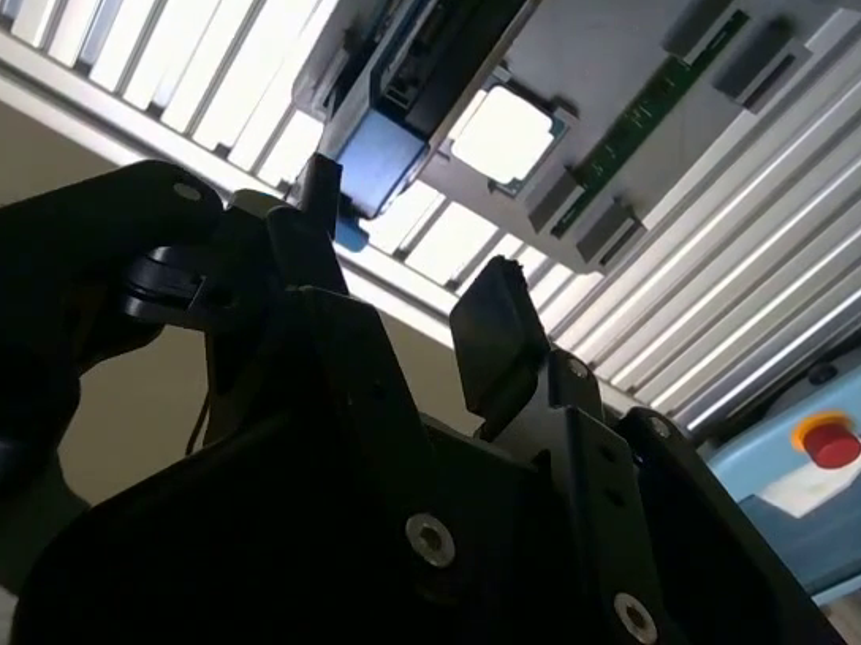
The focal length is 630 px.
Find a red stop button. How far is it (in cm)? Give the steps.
Pixel: (831, 443)
Edges: (813, 461), (849, 431)
Span in the image = √((849 - 813)² + (461 - 431)²) = 47 px
Real span ≈ 2.8 cm
Depth = focal length × real span / span in the image = 630 × 2.8 / 47 = 37.5 cm
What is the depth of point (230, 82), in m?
0.32
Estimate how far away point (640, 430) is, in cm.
11.3
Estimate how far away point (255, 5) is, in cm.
30.4
